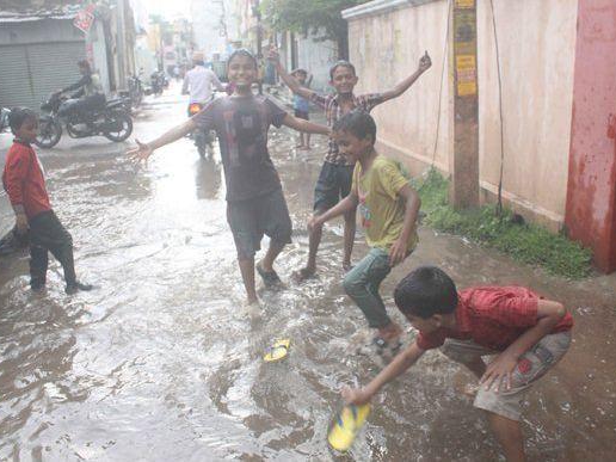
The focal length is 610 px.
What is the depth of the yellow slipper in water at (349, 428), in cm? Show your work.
Edge pixels: (365, 404), (338, 451)
Physical size ≈ 24.6 cm
Size in pixels = √((365 − 338)² + (451 − 404)²) = 54 px
Distance = focal length × physical size / size in pixels = 610 × 24.6 / 54 = 277.9 cm
